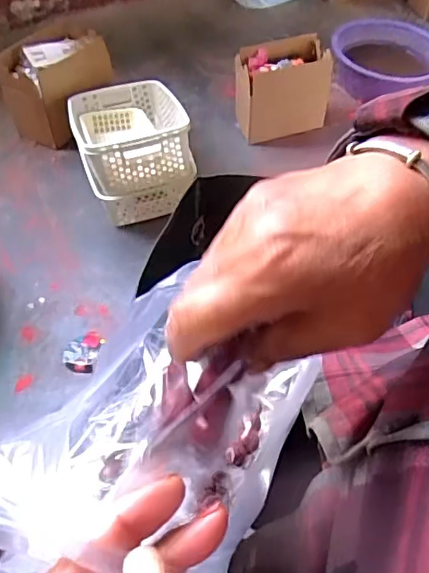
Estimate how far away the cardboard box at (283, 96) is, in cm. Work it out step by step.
Opposite edges: (283, 38), (283, 138)
Actual size ≈ 22.5 cm
Size in the image = 138 − 38 = 100 px
Focal length ≈ 540 px
Depth = focal length × actual size / size in the image = 540 × 22.5 / 100 = 121.5 cm
